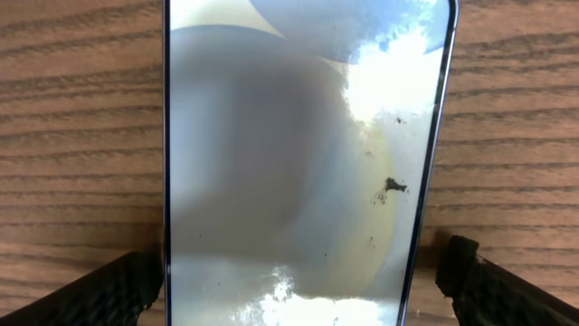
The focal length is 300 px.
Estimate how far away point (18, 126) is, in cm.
9.0
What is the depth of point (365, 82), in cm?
7.6
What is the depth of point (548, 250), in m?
0.096
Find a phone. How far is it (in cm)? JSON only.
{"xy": [306, 78], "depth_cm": 7.6}
